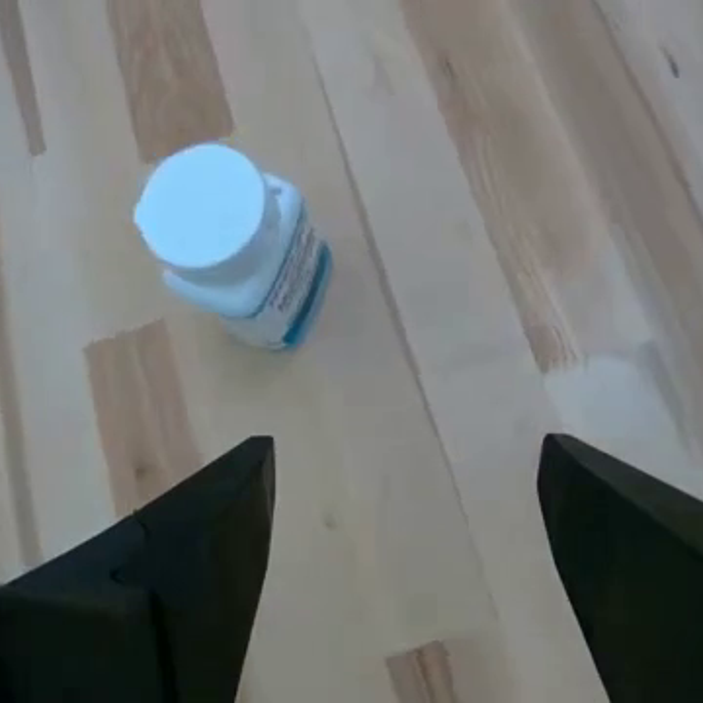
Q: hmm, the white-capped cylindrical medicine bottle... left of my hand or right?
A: left
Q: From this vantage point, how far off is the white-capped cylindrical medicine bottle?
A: about 18.1 cm
